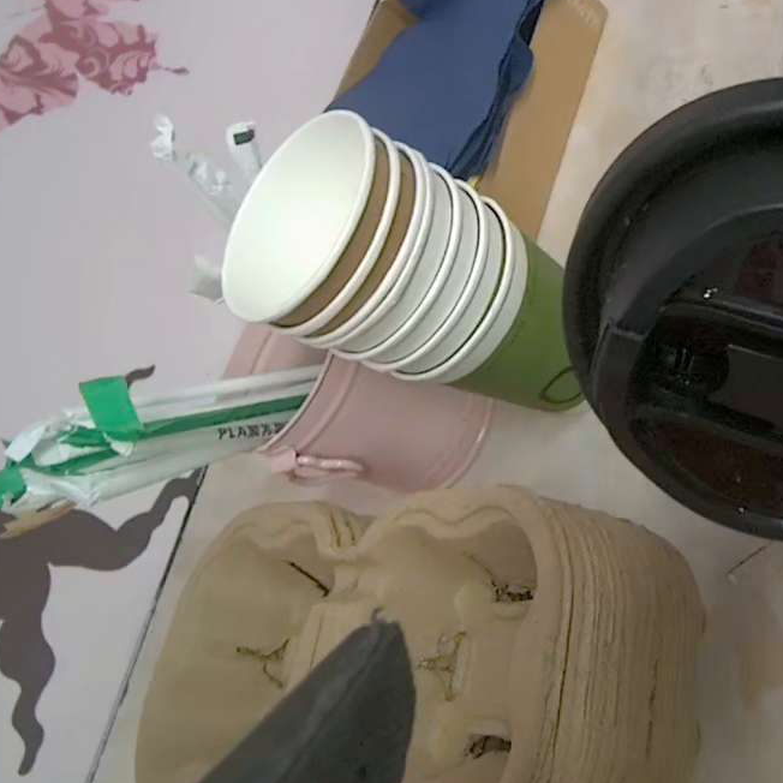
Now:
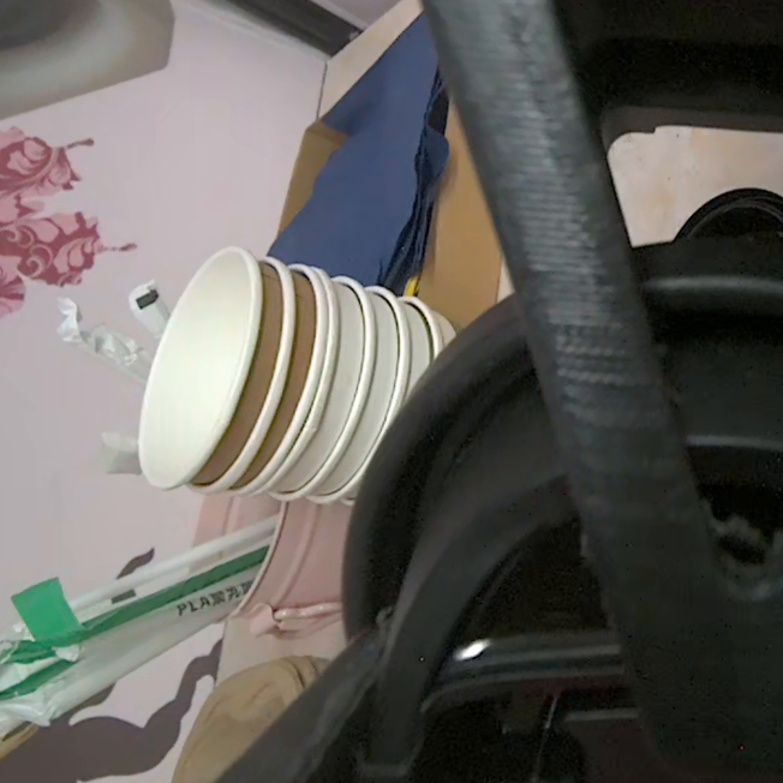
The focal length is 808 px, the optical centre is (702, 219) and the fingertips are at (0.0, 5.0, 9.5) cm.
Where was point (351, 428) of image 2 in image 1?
[427, 304]
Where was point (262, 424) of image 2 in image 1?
[354, 282]
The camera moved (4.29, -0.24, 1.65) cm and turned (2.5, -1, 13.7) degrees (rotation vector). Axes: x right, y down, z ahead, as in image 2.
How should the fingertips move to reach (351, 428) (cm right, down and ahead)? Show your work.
Match in image 1: (427, 304)
Lens distortion: small
Corrected for the turn = (427, 304) rotated by (-2.5, 1, -13.7) degrees = (473, 400)
Parallax in x = 473 − 351 = 122 px
Pixels from centre = 473 − 702 = -229 px
Depth = (focal length × move right − pixels from centre × move ahead) / parallax = (808 × 4.29 − (-229) × 1.65) / 122 = (3466.32 − (-377.85)) / 122 = 3844.17 / 122 = 31.5 cm
Right of the camera ≈ -13.8 cm
Down from the camera ≈ 7.6 cm
From the fingertips = (right, down, depth) − fingertips = (-13.8, 7.6, 31.5) − (0.0, 5.0, 9.5) = (-13.8, 2.6, 22.0) cm
Would the fingertips close on that exact spot? no
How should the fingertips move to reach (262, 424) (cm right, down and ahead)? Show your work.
Match in image 1: (354, 282)
Lens distortion: small
Corrected for the turn = (354, 282) rotated by (-2.5, 1, -13.7) degrees = (397, 396)
Parallax in x = 397 − 262 = 135 px
Pixels from centre = 397 − 702 = -305 px
Depth = (focal length × move right − pixels from centre × move ahead) / parallax = (808 × 4.29 − (-305) × 1.65) / 135 = (3466.32 − (-503.25)) / 135 = 3969.57 / 135 = 29.4 cm
Right of the camera ≈ -16.1 cm
Down from the camera ≈ 7.0 cm
From the fingertips = (right, down, depth) − fingertips = (-16.1, 7.0, 29.4) − (0.0, 5.0, 9.5) = (-16.1, 2.0, 19.9) cm
Would the fingertips close on that exact spot? no
